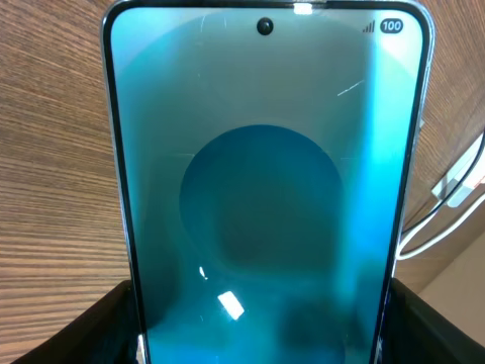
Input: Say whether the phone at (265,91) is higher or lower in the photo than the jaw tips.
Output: higher
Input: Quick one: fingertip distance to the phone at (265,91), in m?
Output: 0.058 m
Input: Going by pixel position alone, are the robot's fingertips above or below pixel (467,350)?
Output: above
